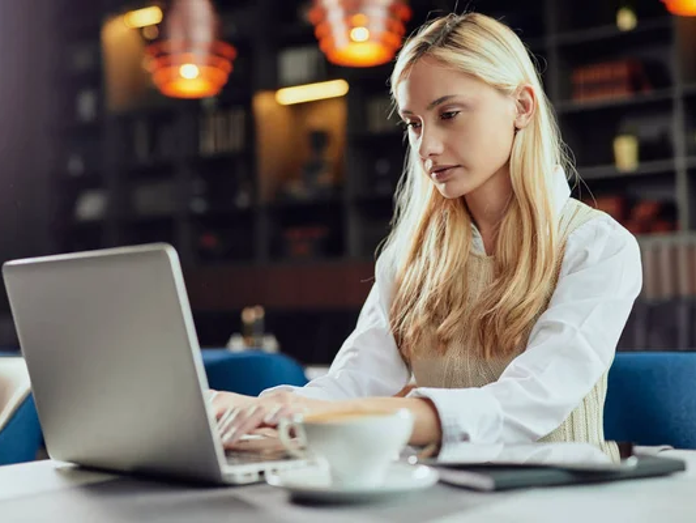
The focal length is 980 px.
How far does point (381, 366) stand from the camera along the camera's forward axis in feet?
4.99

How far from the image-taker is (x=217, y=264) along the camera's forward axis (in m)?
6.53

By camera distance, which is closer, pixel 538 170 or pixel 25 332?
pixel 25 332

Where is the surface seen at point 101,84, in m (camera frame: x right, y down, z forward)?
(-1.76, -1.26, 7.01)

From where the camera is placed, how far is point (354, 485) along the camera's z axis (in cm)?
84

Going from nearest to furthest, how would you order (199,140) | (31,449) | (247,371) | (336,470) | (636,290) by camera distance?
(336,470) < (636,290) < (31,449) < (247,371) < (199,140)

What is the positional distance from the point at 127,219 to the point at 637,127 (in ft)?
11.6

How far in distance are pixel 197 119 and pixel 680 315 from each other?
3.52m

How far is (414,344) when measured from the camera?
4.94ft

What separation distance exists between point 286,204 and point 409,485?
5.48 meters

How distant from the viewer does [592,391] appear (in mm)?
1366

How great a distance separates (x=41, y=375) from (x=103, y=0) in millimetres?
6632

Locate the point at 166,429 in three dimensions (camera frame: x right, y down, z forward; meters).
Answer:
(-0.17, 0.15, 0.89)

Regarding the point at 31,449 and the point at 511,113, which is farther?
the point at 31,449

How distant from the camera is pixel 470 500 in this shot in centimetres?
83

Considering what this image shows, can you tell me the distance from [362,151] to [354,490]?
5369 mm

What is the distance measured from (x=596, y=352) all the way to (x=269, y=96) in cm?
536

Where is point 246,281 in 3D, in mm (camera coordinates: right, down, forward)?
(-661, 131, 6367)

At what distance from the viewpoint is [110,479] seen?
1000 mm

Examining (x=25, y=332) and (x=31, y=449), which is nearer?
(x=25, y=332)

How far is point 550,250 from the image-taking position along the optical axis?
4.55ft

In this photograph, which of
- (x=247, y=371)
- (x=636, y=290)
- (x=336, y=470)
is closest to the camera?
(x=336, y=470)

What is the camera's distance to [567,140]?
538cm
